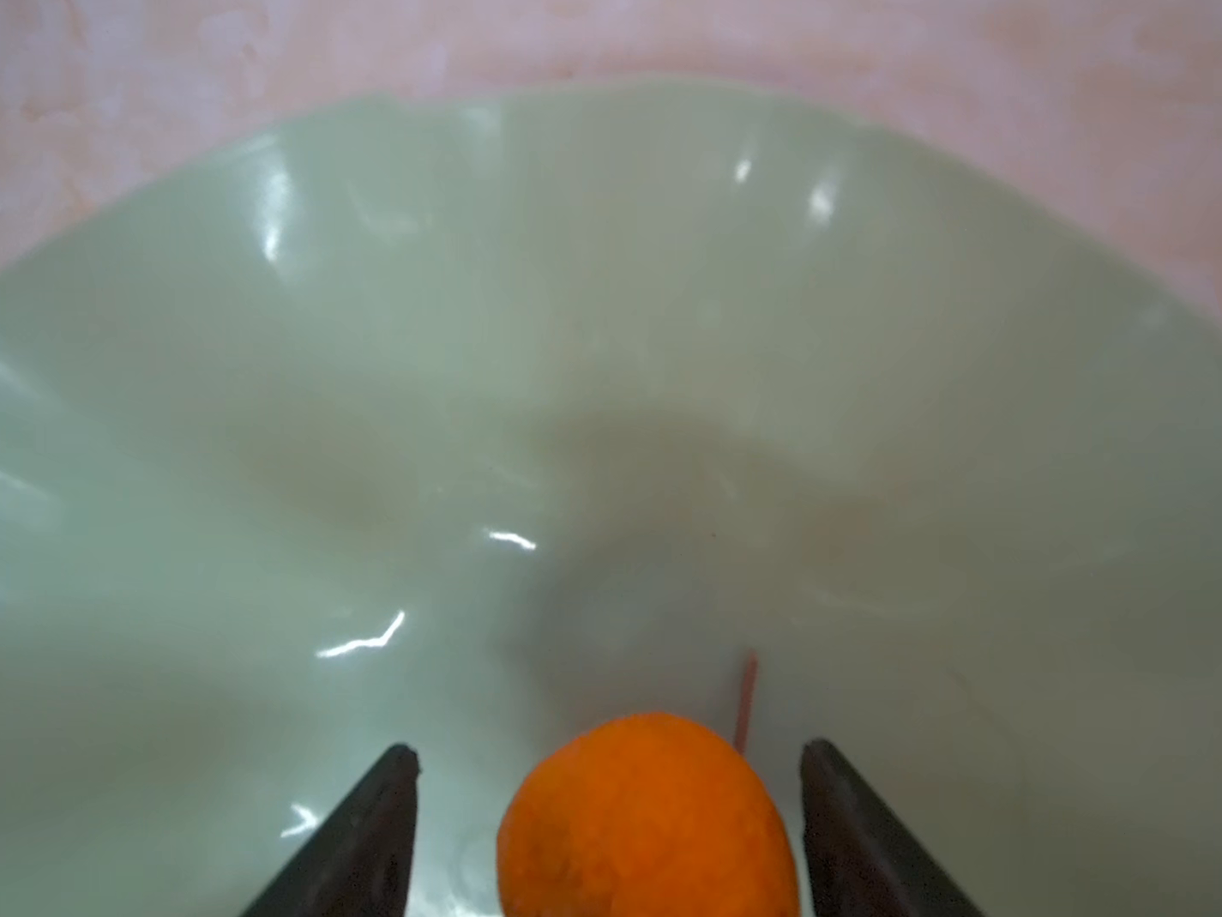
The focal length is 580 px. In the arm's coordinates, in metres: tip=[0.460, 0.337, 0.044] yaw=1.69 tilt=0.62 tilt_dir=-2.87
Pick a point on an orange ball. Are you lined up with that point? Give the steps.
Orange ball: pixel (641, 844)
Spot straight below the gripper: (597, 774)
Error right in the picture ≈ 0.008 m
Error up in the picture ≈ -0.002 m
Picture right, in the arm's axes = (cos(yaw), sin(yaw)) = (cos(1.69), sin(1.69)) = (-0.119, 0.993)
Picture up, in the arm's axes = (-sin(yaw), cos(yaw)) = (-0.993, -0.119)
Move = error right · picture right + error up · picture up = 0.008 · (-0.119, 0.993) + (-0.002) · (-0.993, -0.119) = (0.001, 0.008) m
Target = tip + move = (0.460, 0.337) + (0.001, 0.008) = (0.461, 0.345) m
Distance to move = √(0.001² + 0.008²) = 0.008 m
Lined up (within 0.02 m)? 0.008 < 0.02, so yes
